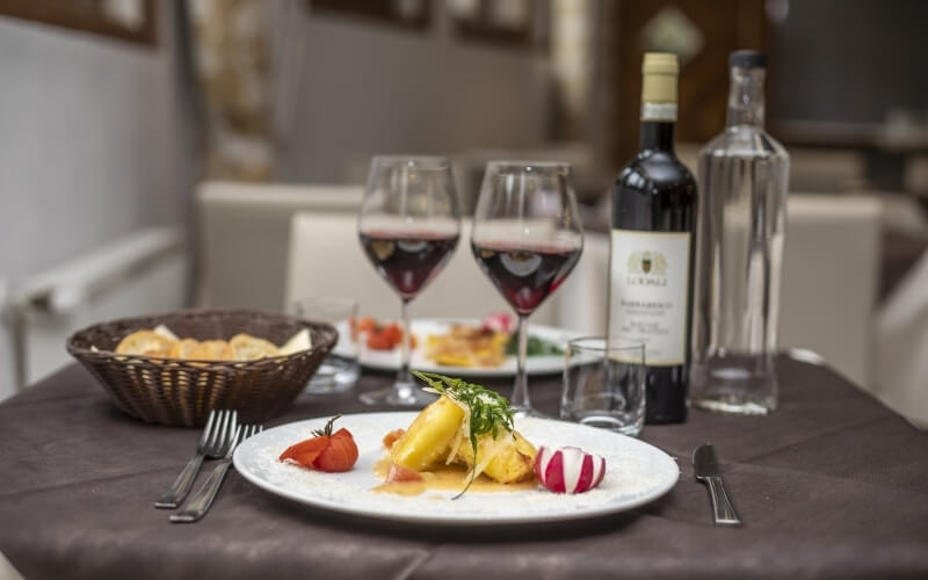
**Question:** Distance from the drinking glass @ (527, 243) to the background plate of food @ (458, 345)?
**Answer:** 25 centimetres

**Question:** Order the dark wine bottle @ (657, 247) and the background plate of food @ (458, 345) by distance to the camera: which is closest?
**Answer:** The dark wine bottle

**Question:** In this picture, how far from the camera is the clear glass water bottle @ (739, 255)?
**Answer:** 151 centimetres

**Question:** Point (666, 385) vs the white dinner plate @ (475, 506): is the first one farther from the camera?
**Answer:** Yes

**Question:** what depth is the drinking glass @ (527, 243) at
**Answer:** 141 centimetres

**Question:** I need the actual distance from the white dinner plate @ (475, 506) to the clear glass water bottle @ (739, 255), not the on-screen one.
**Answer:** 48 centimetres

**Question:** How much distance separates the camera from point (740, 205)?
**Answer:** 150 centimetres

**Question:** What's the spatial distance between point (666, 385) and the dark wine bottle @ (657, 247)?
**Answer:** 12 centimetres

